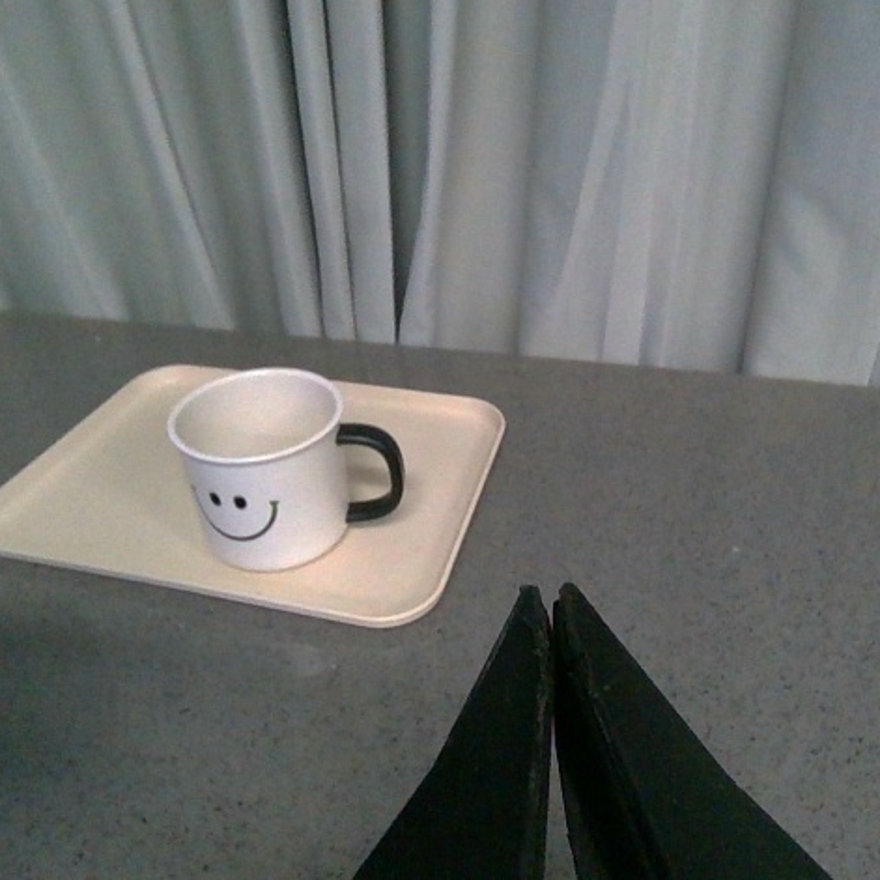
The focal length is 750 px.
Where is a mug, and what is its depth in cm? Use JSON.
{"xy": [258, 436], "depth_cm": 46.9}
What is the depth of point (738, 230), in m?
0.582
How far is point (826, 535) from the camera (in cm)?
45.9
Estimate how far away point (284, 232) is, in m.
0.638
